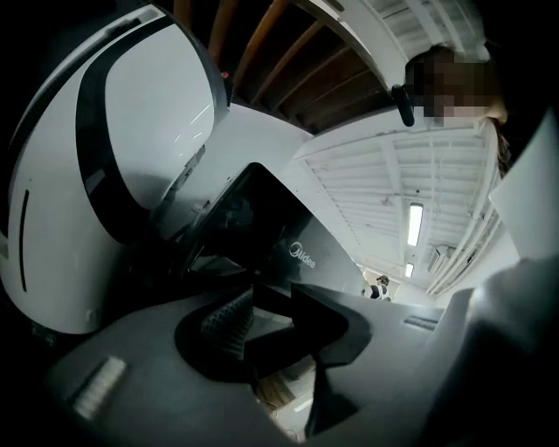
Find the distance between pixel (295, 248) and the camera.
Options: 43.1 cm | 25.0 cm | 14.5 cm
14.5 cm

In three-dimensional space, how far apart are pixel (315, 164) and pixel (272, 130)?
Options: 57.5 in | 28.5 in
57.5 in

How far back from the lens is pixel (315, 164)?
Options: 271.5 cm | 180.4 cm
271.5 cm

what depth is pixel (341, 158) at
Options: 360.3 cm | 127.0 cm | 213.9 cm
213.9 cm

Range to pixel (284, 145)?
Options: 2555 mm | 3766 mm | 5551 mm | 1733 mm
1733 mm

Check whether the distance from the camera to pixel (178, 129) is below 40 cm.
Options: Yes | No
Yes

